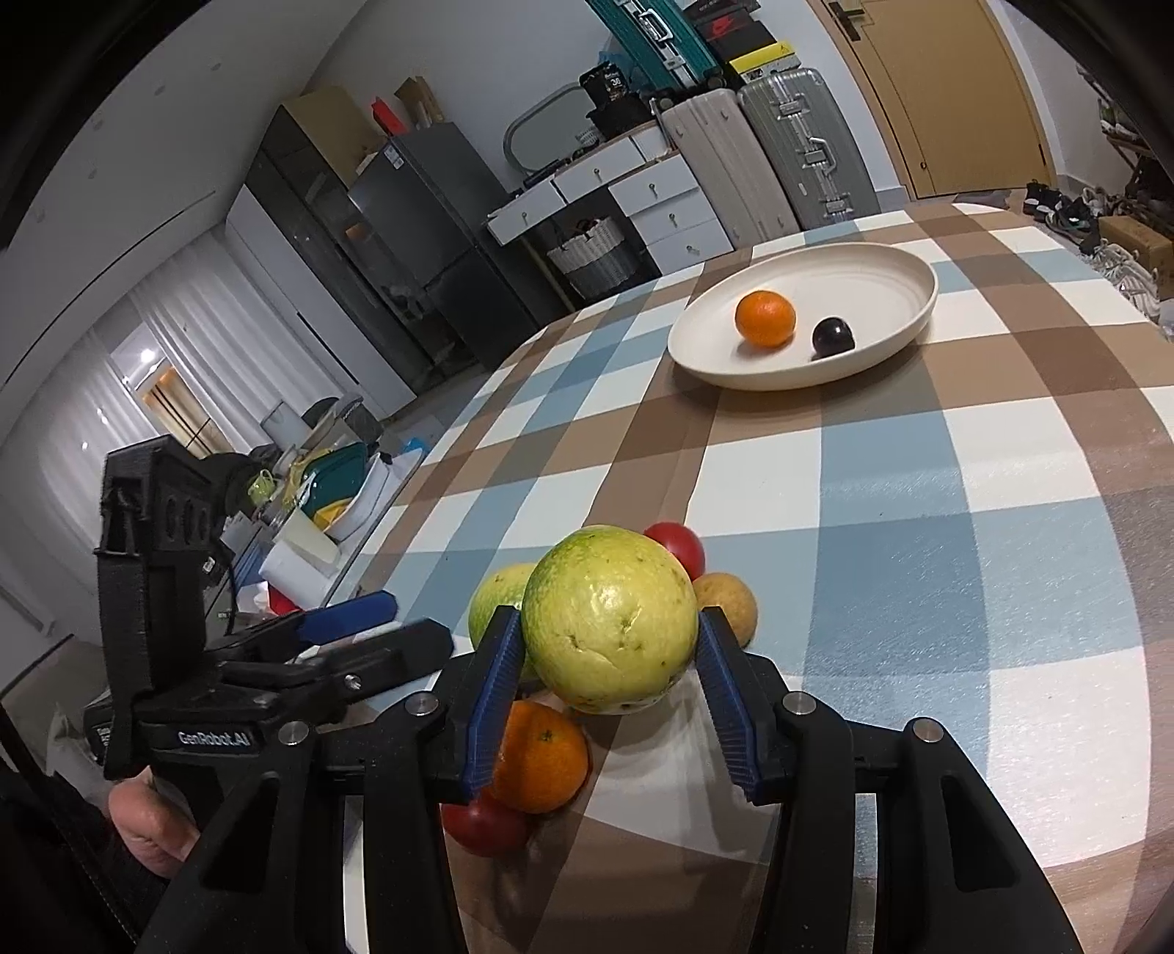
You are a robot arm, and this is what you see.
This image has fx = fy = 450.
(1) From the camera's view, would pushing the dark round fruit near (833, 336) on its left side make it slide toward the green fruit near (609, 607)? Return JSON.
Solution: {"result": "no"}
(2) If a ripple spread out evenly in all directions from the camera, which object would it pass first, the green fruit near (609, 607) or the dark round fruit near (833, 336)? Return JSON.
Solution: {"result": "the green fruit"}
(3) If the red tomato near (483, 826) were perfectly sharp in this shot, would any blur on the dark round fruit near (833, 336) come from it being behind the focus or in front of the focus? Return JSON.
Solution: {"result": "behind the focus"}
(4) To close the gap between the dark round fruit near (833, 336) and the red tomato near (483, 826) by moving only the red tomato near (483, 826), which way should the arm slide it in the image, right or left? Return JSON.
Solution: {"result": "right"}
(5) Would turning the camera right reduce the error in centring the cream plate near (882, 289)? Return JSON.
Solution: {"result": "yes"}
(6) Would a block dropped immediately to the image-left of the small yellow fruit near (723, 591) crowd the space between the small yellow fruit near (723, 591) and the red tomato near (483, 826)? Return JSON.
Solution: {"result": "yes"}
